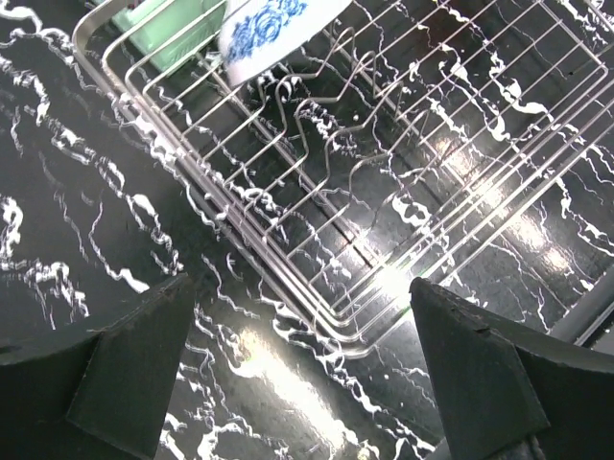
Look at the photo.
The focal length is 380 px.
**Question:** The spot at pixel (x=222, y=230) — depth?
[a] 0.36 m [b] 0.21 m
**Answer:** a

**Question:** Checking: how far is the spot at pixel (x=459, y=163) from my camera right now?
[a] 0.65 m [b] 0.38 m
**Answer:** b

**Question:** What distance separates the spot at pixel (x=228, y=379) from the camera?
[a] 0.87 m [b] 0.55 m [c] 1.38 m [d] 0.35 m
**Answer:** d

